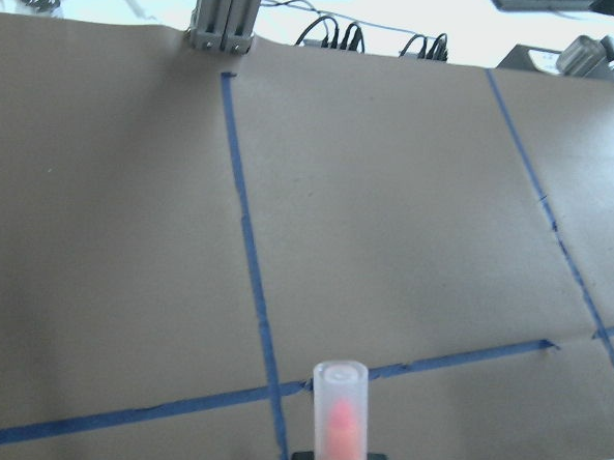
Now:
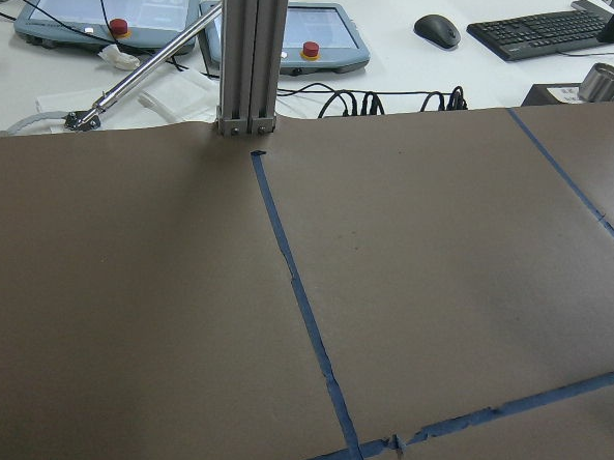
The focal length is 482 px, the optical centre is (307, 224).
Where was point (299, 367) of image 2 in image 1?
[236, 305]
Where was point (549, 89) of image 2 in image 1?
[530, 52]
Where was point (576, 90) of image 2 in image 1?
[555, 58]
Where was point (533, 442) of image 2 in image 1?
[431, 397]
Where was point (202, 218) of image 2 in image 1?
[159, 138]
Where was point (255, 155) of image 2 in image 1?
[224, 77]
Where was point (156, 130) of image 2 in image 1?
[122, 28]
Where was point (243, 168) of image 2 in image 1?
[210, 89]
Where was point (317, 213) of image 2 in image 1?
[277, 152]
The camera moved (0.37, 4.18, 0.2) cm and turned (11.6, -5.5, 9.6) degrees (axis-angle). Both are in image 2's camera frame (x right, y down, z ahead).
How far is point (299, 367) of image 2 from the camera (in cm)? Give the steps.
In image 1: (236, 305)
Lens distortion: small
With the camera's turn undone = (236, 305) rotated by (-11.6, 5.5, -9.6) degrees = (304, 416)
Parallax in y = 416 - 367 = 49 px
Pixels from centre = 416 - 224 = 192 px
Depth = (focal length * move down - pixels from centre * move ahead) / parallax = (482 * 4.18 - 192 * 0.2) / 49 = (2014.76 - 38.4) / 49 = 1976.36 / 49 = 40.3 cm
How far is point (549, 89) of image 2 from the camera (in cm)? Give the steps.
In image 1: (530, 52)
Lens distortion: small
With the camera's turn undone = (530, 52) rotated by (-11.6, 5.5, -9.6) degrees = (550, 113)
Parallax in y = 113 - 89 = 24 px
Pixels from centre = 113 - 224 = -111 px
Depth = (focal length * move down - pixels from centre * move ahead) / parallax = (482 * 4.18 - (-111) * 0.2) / 24 = (2014.76 - (-22.2)) / 24 = 2036.96 / 24 = 84.9 cm
